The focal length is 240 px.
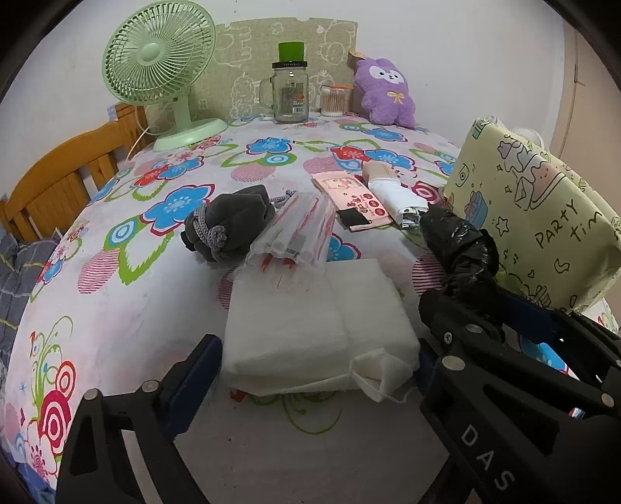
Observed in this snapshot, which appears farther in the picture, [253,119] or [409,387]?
[253,119]

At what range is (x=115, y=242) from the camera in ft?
0.578

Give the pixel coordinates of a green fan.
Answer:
(163,74)

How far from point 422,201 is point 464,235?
0.071 m

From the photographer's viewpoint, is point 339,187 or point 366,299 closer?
point 366,299

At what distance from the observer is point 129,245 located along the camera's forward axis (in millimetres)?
172

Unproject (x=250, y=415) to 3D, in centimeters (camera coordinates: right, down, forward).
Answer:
(-2.9, 6.6, 9.3)

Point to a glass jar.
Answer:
[291,93]

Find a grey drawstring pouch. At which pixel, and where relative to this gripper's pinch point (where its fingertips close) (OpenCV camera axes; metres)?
(229, 225), offset (-0.047, -0.061, -0.002)

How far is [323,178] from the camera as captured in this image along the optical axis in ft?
0.726

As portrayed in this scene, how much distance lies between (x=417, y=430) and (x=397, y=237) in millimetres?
136

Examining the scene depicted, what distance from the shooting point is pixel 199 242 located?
12.9 cm

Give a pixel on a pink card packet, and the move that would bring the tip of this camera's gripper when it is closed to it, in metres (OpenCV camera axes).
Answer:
(357,198), offset (0.038, -0.097, 0.064)

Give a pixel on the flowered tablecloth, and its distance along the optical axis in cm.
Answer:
[128,295], 13.6 cm

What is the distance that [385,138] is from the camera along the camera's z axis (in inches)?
14.21

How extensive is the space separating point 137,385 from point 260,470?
0.080 m

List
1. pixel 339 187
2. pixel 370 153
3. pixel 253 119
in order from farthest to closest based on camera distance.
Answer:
pixel 253 119
pixel 370 153
pixel 339 187

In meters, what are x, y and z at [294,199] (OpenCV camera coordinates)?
(-0.012, -0.048, 0.158)

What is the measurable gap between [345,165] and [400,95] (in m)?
0.350

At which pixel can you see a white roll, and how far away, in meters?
(392, 194), 0.189 meters

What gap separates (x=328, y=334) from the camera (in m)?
0.094

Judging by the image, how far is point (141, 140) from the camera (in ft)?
1.424

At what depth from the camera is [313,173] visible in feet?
0.819
